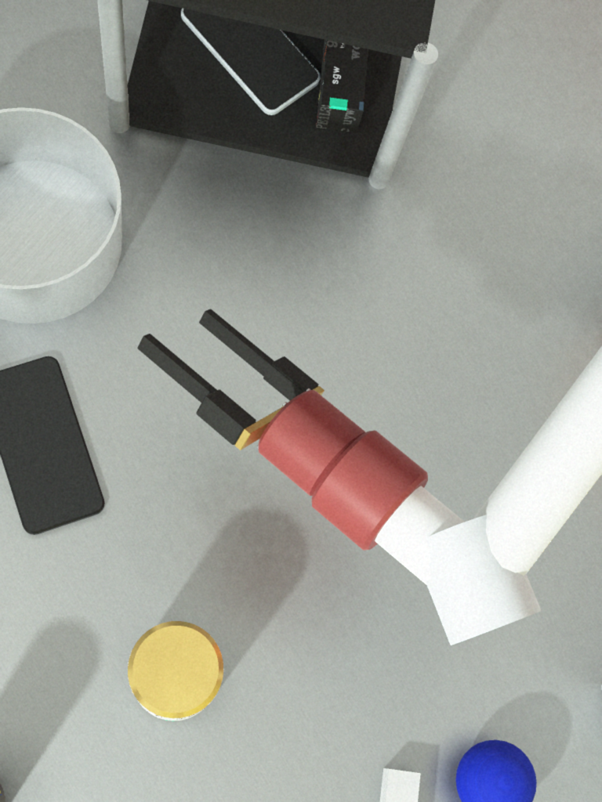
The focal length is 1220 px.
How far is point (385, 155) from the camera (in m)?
1.126
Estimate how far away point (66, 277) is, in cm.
103.2
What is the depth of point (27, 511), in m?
1.062
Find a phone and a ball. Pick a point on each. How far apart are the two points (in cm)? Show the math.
Phone: pixel (45, 448), depth ≈ 107.9 cm
Ball: pixel (495, 774), depth ≈ 98.8 cm
Gap in the image plane ≈ 46.4 cm
Depth gap = 107.9 − 98.8 = 9.1 cm
Total distance = √(gap in the image plane² + depth gap²) = √(46.4² + 9.1²) = 47.3 cm
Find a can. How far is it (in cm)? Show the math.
Location: (175, 670)
Edge pixels: (140, 704), (209, 635)
Size in pixels = √((209 − 140)² + (704 − 635)²) = 98 px
Real size ≈ 7.4 cm
Distance from the camera = focal length × real size ÷ size in pixels = 1220 × 7.4 ÷ 98 = 92.1 cm
